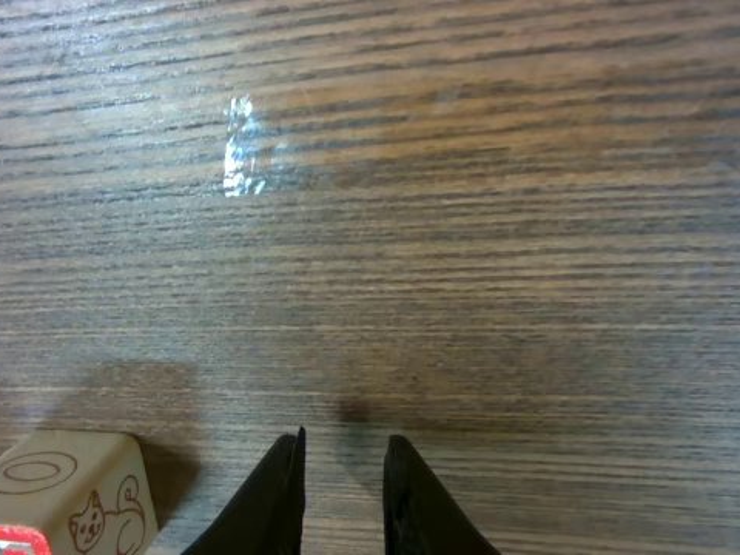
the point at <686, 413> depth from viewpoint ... 9.7 cm.
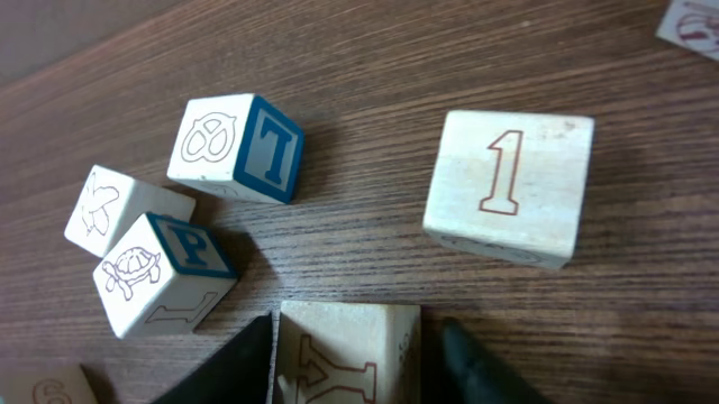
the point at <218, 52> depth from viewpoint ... 18.0 cm.
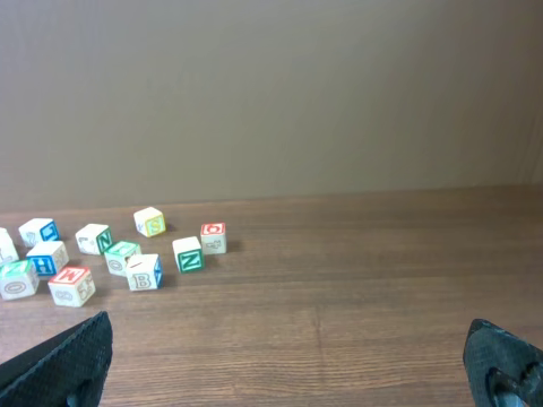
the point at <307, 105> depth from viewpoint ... 57.6 cm.
